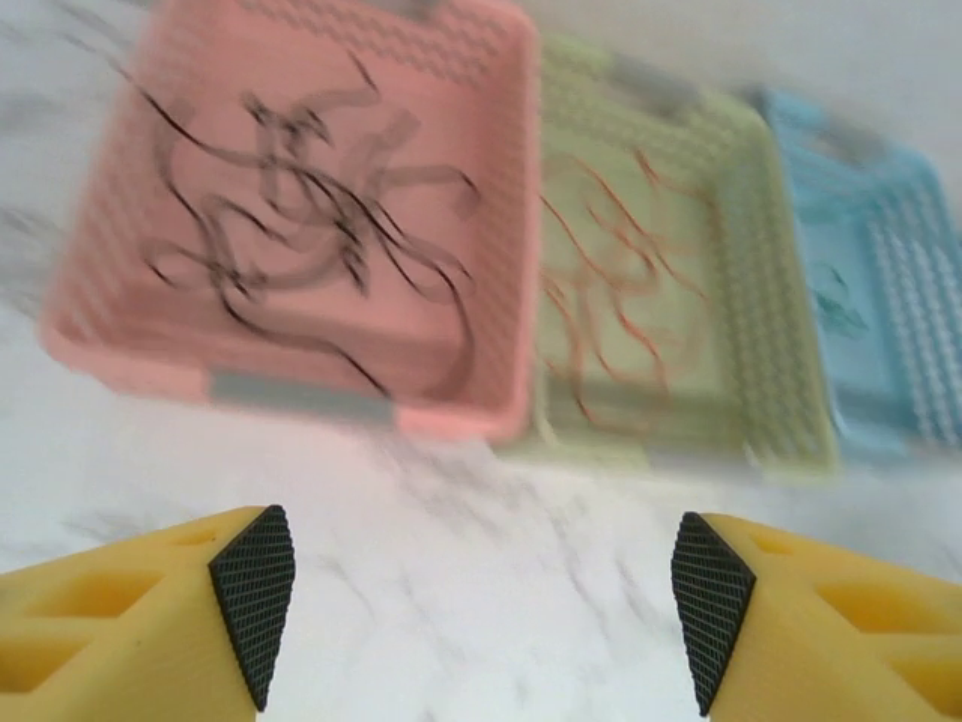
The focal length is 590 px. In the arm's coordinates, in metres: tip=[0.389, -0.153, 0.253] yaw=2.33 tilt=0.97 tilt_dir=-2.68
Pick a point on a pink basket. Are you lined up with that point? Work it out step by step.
Pink basket: at (453, 71)
Where the gripper would land if lowered straight down: (304, 585)
Offset right in the image: about 0.055 m
Offset up in the image: about 0.346 m
Image right, in the arm's axes = (cos(yaw), sin(yaw)) = (cos(2.33), sin(2.33)) = (-0.688, 0.725)
Image up, in the arm's axes = (-sin(yaw), cos(yaw)) = (-0.725, -0.688)
Move = offset right * image right + offset up * image up = 0.055 * (-0.688, 0.725) + 0.346 * (-0.725, -0.688) = (-0.289, -0.198) m
New position = tip + move = (0.389, -0.153) + (-0.289, -0.198) = (0.100, -0.351) m
Length of the move = sqrt((-0.289)^2 + (-0.198)^2) = 0.350 m
Lined up (within 0.02 m)? 0.350 >= 0.02, so no
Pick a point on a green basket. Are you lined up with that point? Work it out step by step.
Green basket: at (749, 394)
Where the gripper would land if lowered straight down: (304, 585)
Offset right in the image: about 0.296 m
Offset up in the image: about 0.137 m
Image right, in the arm's axes = (cos(yaw), sin(yaw)) = (cos(2.33), sin(2.33)) = (-0.688, 0.725)
Image up, in the arm's axes = (-sin(yaw), cos(yaw)) = (-0.725, -0.688)
Move = offset right * image right + offset up * image up = 0.296 * (-0.688, 0.725) + 0.137 * (-0.725, -0.688) = (-0.303, 0.120) m
New position = tip + move = (0.389, -0.153) + (-0.303, 0.120) = (0.086, -0.033) m
Length of the move = sqrt((-0.303)^2 + 0.120^2) = 0.326 m
Lined up (within 0.02 m)? 0.326 >= 0.02, so no
